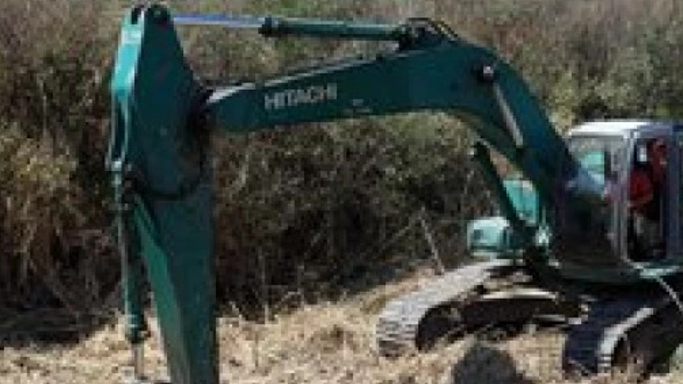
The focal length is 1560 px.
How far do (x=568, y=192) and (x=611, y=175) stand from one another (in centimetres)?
24

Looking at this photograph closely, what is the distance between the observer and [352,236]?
1126cm

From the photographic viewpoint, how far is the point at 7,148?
9.61 m

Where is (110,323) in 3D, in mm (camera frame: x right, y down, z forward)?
(-1397, 797, 9452)

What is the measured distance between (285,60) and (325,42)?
1.47ft

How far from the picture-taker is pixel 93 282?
388 inches

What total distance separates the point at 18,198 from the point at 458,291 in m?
2.92

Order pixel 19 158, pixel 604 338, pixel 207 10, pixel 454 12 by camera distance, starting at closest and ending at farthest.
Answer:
pixel 604 338, pixel 19 158, pixel 207 10, pixel 454 12

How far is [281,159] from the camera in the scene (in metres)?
10.8

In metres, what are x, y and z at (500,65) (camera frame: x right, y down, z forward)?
(0.78, -0.62, 7.68)

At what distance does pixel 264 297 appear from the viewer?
1018 centimetres

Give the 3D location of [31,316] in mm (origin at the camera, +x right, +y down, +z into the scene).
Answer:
(-1884, 761, 9511)

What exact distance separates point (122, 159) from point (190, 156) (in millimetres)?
350

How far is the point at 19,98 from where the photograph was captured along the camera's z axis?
10007 mm

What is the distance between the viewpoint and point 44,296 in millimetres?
9835

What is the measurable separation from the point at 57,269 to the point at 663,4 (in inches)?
301

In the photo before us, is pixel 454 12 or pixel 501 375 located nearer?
pixel 501 375

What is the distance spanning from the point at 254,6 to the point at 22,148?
264 centimetres

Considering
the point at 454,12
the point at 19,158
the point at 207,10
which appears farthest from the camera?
the point at 454,12

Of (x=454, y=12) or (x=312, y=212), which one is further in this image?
(x=454, y=12)

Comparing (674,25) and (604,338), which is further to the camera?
(674,25)

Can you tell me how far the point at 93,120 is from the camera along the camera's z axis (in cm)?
1019

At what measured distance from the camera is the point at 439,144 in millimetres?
11683
